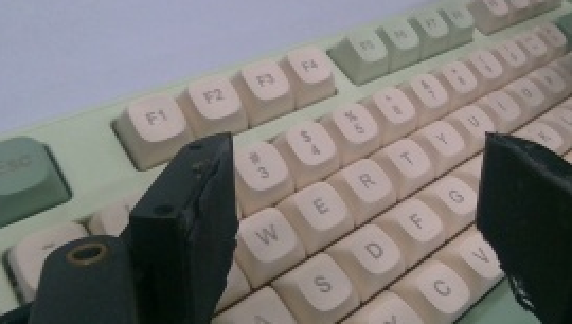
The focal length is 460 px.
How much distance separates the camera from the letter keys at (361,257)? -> Roughly 12.3 centimetres from the viewpoint.
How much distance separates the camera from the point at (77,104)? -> Roughly 17.8 centimetres from the viewpoint.
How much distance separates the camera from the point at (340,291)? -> Roughly 11.6 centimetres from the viewpoint.
